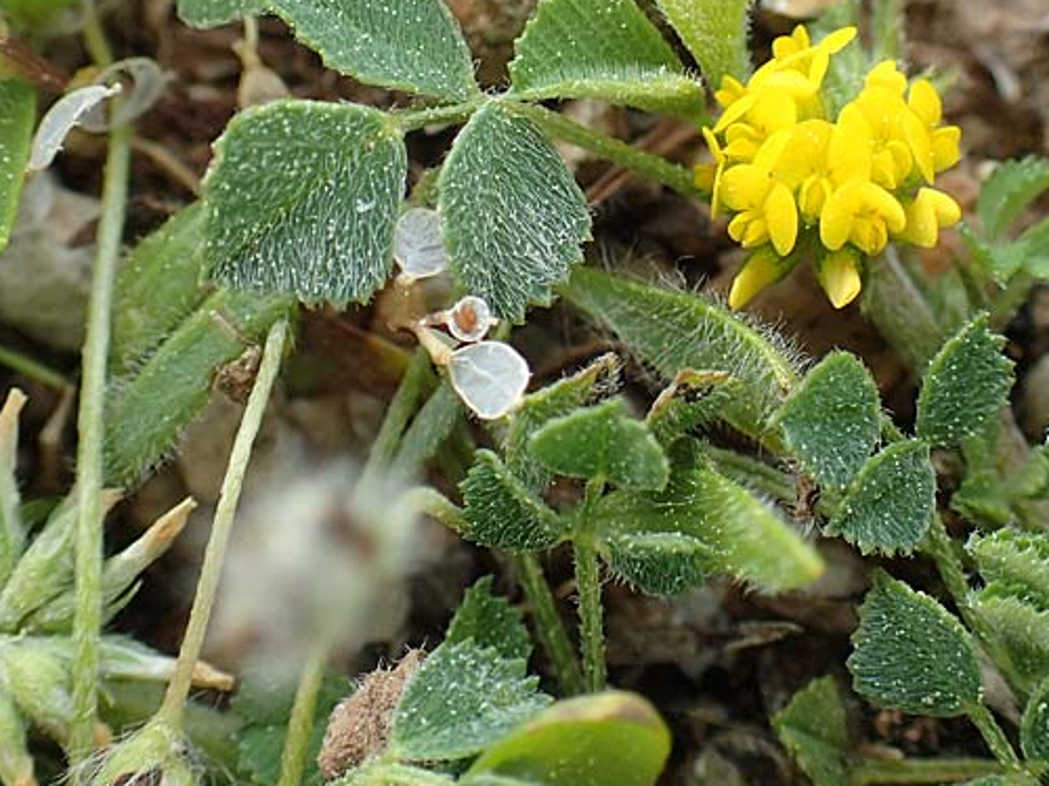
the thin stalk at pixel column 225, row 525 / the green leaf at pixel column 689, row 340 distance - 0.016 metres
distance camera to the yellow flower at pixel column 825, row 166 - 0.067 metres
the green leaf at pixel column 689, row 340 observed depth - 0.071 metres
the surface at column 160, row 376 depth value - 0.074 metres
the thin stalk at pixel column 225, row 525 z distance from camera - 0.069 metres
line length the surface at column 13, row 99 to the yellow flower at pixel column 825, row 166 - 0.027 metres
